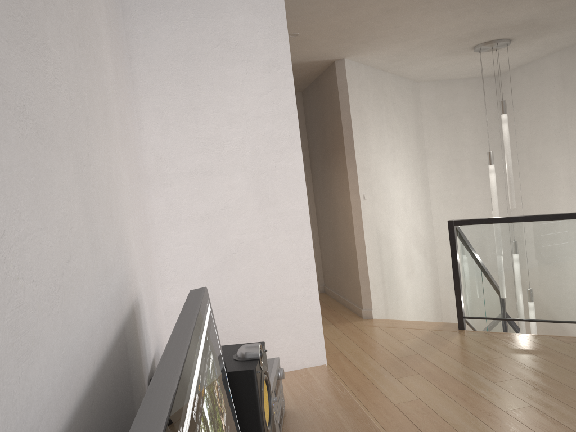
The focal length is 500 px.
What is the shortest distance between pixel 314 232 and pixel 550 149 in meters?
3.17

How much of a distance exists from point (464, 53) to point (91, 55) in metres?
5.34

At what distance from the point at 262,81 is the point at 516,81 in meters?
5.98

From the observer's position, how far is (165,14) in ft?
6.01

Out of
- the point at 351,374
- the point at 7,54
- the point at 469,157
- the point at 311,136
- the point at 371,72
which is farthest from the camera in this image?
the point at 469,157

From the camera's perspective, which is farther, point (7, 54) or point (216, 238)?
point (216, 238)

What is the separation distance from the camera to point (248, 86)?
1901 millimetres

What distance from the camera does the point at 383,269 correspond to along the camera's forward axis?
217 inches

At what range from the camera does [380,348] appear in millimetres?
4292

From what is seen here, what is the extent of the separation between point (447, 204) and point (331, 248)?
2027mm

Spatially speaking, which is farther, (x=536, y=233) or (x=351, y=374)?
(x=536, y=233)

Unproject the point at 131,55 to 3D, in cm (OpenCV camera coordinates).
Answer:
(-57, -58, 181)

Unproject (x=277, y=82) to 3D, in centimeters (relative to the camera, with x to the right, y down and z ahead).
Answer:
(-4, -51, 192)

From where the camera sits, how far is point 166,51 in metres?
1.84

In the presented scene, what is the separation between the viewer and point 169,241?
1.86 metres

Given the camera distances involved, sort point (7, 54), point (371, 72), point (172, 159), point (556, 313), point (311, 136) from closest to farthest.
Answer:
point (7, 54), point (172, 159), point (556, 313), point (371, 72), point (311, 136)

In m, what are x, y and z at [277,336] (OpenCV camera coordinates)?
(-0.04, 0.47, 1.96)

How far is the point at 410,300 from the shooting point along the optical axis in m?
6.13

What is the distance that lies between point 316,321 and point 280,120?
2.64ft

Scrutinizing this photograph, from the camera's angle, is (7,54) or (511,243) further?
(511,243)

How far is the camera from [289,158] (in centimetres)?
194

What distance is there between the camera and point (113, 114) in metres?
1.14

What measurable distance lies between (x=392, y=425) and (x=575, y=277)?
2.11 meters
